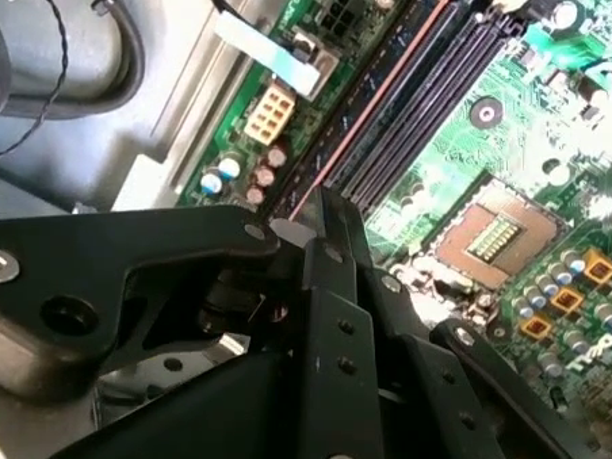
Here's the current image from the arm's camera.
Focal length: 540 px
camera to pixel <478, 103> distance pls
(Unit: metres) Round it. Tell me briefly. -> The depth of pixel <478, 103> is 0.19 metres.
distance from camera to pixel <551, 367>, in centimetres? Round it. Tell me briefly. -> Pixel <551, 367> appears at a camera distance of 24 centimetres.
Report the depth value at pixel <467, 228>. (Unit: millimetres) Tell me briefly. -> Along the camera's viewing axis, pixel <467, 228> is 215 millimetres out.
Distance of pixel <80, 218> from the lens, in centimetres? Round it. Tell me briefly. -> In camera coordinates, pixel <80, 218> has a depth of 9 centimetres.
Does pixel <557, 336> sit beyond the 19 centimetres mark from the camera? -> yes
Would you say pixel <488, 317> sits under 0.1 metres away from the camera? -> no
